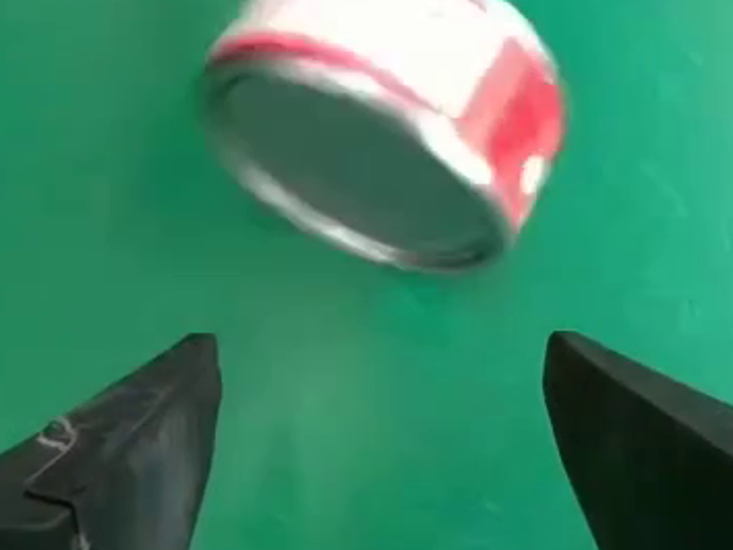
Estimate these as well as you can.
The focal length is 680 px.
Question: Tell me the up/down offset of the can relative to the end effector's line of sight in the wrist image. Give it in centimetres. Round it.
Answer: up: 4 centimetres

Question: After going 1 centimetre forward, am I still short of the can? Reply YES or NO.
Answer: YES

